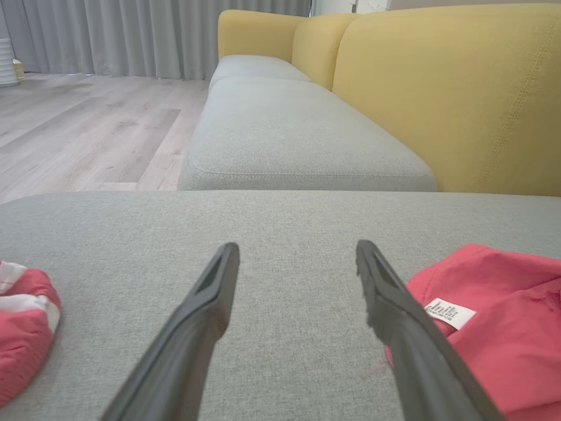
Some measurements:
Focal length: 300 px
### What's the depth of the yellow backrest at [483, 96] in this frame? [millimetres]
Roughly 583 millimeters.

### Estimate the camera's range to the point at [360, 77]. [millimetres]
Estimated at 1185 millimeters.

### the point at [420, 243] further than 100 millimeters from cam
Yep

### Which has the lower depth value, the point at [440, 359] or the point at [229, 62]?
The point at [440, 359] is the nearer one.

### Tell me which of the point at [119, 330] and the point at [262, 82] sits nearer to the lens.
Pretty sure it's the point at [119, 330].

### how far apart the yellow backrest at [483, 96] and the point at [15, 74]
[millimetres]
roughly 3576 millimeters

